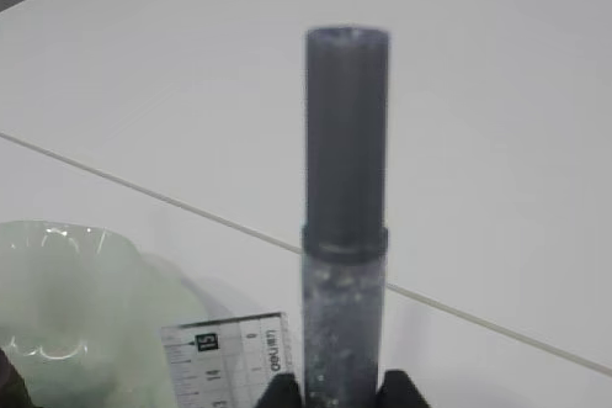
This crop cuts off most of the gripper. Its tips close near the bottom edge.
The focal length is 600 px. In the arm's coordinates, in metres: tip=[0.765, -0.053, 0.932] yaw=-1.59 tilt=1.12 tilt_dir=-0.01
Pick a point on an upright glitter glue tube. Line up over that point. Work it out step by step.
Upright glitter glue tube: pixel (345, 200)
Where the gripper would land: (335, 390)
Offset right in the image ≈ 0.003 m
Offset up in the image ≈ 0.007 m
Image right, in the arm's axes = (cos(yaw), sin(yaw)) = (cos(-1.59), sin(-1.59)) = (-0.019, -1.000)
Image up, in the arm's axes = (-sin(yaw), cos(yaw)) = (1.000, -0.019)
Move = offset right × image right + offset up × image up = 0.003 × (-0.019, -1.000) + 0.007 × (1.000, -0.019) = (0.007, -0.003) m
New position = tip + move = (0.765, -0.053) + (0.007, -0.003) = (0.772, -0.056) m
Length of the move = √(0.007² + (-0.003)²) = 0.008 m
Lined up before the move (within 0.02 m)? 0.008 < 0.02, so yes
